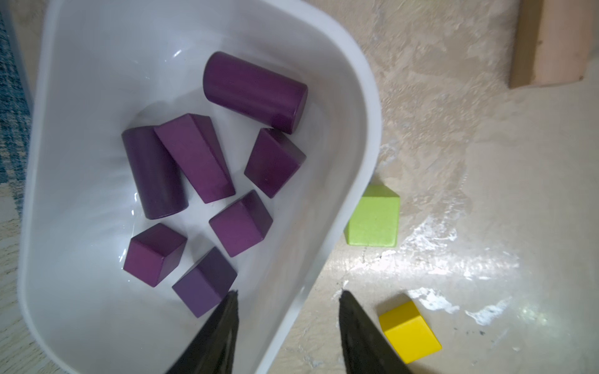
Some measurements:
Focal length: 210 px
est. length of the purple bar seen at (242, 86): 6.3 cm
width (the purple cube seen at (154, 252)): 3.9 cm
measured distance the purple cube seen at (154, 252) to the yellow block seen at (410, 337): 19.3 cm
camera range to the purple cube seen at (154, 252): 15.3 cm
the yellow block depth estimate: 14.9 cm
